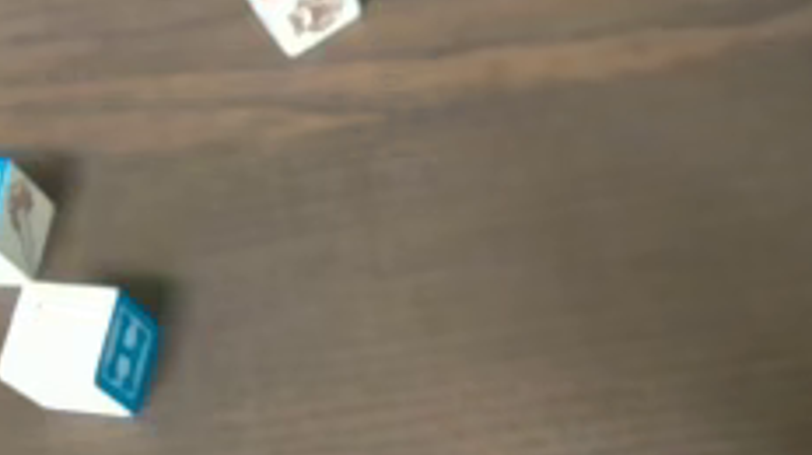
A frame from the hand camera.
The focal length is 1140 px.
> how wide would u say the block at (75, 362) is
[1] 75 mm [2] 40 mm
[2] 40 mm
